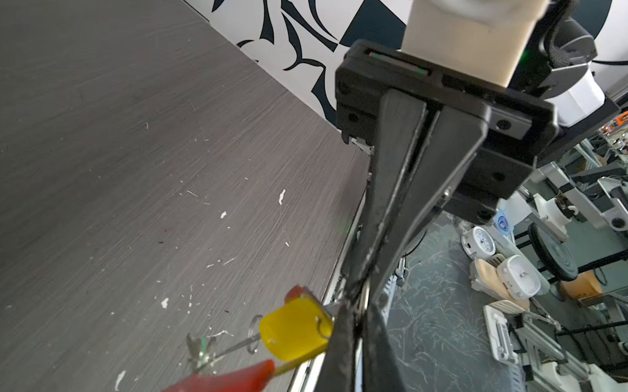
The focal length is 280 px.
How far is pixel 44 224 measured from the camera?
38.4cm

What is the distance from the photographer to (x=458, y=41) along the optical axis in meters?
0.104

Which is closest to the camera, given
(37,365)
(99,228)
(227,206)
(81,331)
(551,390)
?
(37,365)

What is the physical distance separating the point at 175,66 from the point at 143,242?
0.357 metres

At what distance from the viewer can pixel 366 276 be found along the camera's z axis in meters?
0.098

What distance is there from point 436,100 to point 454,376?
0.585m

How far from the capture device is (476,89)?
11.2cm

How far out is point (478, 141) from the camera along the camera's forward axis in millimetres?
99

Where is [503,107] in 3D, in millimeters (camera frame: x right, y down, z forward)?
(85, -37, 110)

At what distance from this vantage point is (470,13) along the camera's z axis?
2.71 inches

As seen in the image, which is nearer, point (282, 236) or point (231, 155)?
point (282, 236)

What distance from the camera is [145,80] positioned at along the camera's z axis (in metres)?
0.545

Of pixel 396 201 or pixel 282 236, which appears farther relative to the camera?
pixel 282 236

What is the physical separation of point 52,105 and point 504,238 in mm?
965

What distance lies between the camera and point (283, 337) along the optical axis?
0.133m

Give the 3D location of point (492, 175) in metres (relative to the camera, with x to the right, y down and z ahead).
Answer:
(0.088, -0.009, 0.125)

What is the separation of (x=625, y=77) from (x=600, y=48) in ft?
0.268

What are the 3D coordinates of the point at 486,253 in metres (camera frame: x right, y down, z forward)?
(0.458, 0.143, 0.692)

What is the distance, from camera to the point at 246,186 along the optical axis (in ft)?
1.738

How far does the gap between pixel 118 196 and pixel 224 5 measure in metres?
0.559

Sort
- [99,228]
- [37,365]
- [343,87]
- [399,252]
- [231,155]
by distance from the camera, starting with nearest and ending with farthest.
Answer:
[399,252]
[343,87]
[37,365]
[99,228]
[231,155]

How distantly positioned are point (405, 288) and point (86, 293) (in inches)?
19.42

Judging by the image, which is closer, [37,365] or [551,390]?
[37,365]
